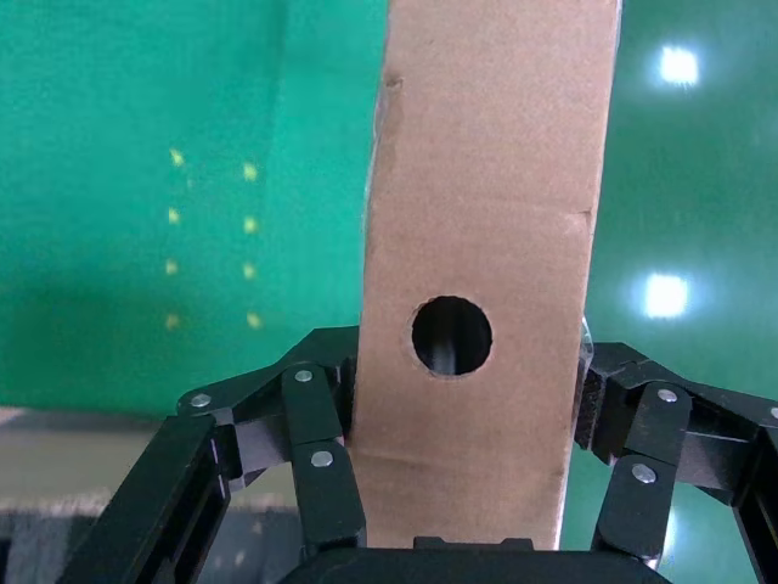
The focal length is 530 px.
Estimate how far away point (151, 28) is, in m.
0.53
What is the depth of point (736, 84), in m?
0.72
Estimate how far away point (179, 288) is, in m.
0.53
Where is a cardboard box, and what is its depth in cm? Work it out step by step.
Position in the image: (424, 428)
Opposite edges: (366, 258), (584, 283)
Apparent span = sqrt((584 - 366)**2 + (283 - 258)**2) = 219 px
True span ~ 4.8 cm
Depth = focal length * true span / apparent span = 530 * 4.8 / 219 = 11.6 cm
